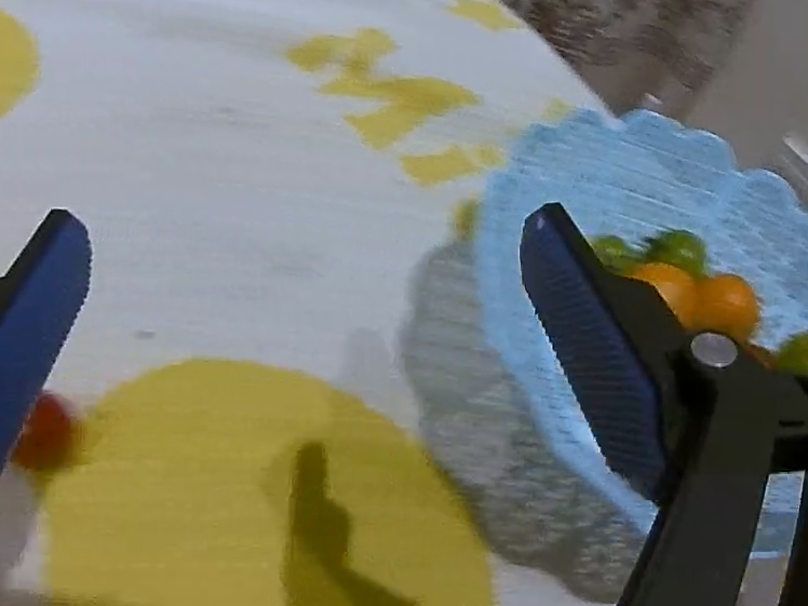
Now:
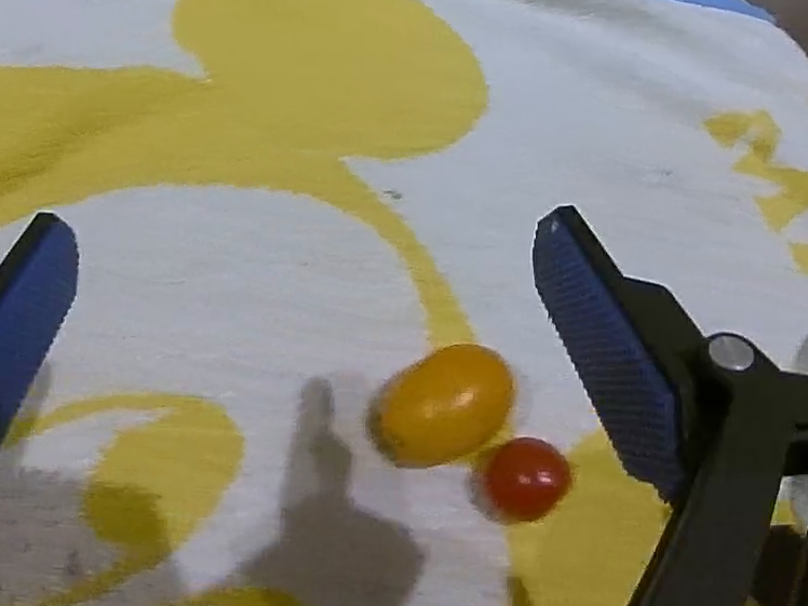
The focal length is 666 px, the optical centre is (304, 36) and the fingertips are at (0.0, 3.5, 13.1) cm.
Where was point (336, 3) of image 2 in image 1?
out of view
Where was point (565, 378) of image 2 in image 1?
[82, 332]
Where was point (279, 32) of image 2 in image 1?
out of view
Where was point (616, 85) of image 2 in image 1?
[188, 37]
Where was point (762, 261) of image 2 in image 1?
[359, 182]
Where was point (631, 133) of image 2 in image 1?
[191, 80]
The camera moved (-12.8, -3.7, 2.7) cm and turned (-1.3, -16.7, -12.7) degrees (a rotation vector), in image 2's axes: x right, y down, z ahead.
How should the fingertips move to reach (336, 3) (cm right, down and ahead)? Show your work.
Same point in image 1: out of view, so can't triangulate
Estimated depth ≈ 34.6 cm
Right of the camera = (x - centre x) · depth / focal length = (336 - 304) · 34.6 / 666 = 1.7 cm
Down from the camera = (y - centre y) · depth / focal length = (3 - 36) · 34.6 / 666 = -1.7 cm
From the fingertips = (right, down, depth) - fingertips = (1.7, -1.7, 34.6) - (0.0, 3.5, 13.1) = (1.7, -5.2, 21.5) cm
If I closed now, would that point be between the fingertips? no
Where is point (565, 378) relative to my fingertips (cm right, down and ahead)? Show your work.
Same point in image 1: (82, 332)
Lens distortion: too large to triangulate
Estimated depth ≈ 20.7 cm
Right of the camera ≈ 9.6 cm
Down from the camera ≈ 12.6 cm
From the fingertips = (right, down, depth) - fingertips = (9.6, 12.6, 20.7) - (0.0, 3.5, 13.1) = (9.6, 9.1, 7.6) cm
If I closed now, would that point be between the fingertips? no
